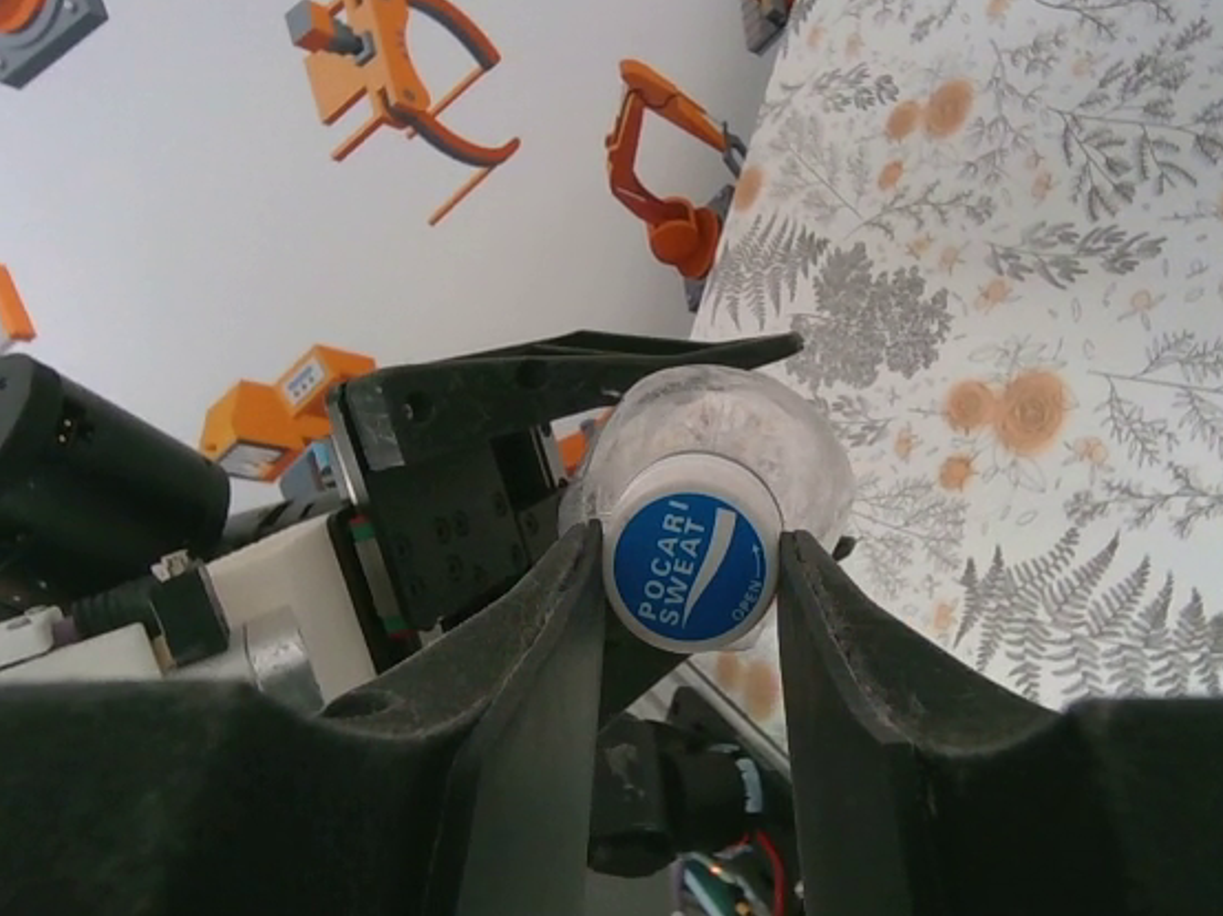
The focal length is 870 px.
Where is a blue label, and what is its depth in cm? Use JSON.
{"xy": [687, 561], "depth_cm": 13.7}
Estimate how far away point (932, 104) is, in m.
0.573
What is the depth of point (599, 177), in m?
0.766
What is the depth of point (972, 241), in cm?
52.1
